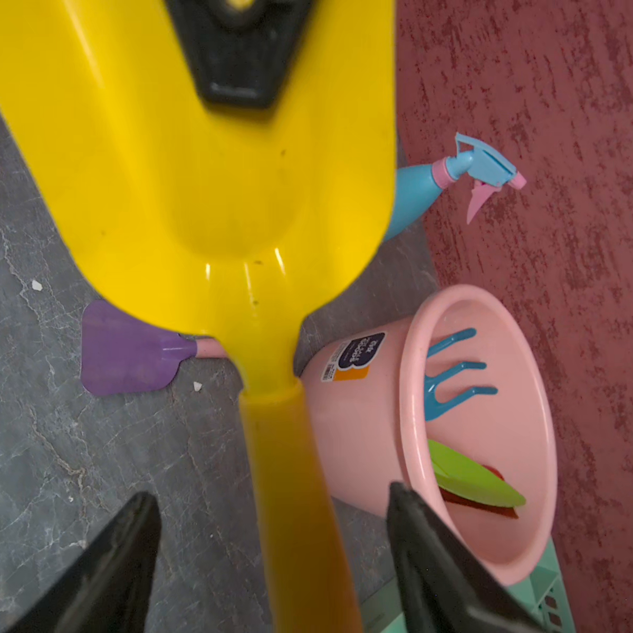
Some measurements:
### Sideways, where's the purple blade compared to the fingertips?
Looks like 5 inches left.

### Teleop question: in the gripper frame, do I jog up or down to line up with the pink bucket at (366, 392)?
The gripper should go down.

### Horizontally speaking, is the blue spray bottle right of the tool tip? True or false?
true

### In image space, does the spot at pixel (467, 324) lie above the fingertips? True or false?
True.

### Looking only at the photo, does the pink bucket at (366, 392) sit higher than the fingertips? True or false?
True.

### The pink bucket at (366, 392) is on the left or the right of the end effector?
I'm going with right.

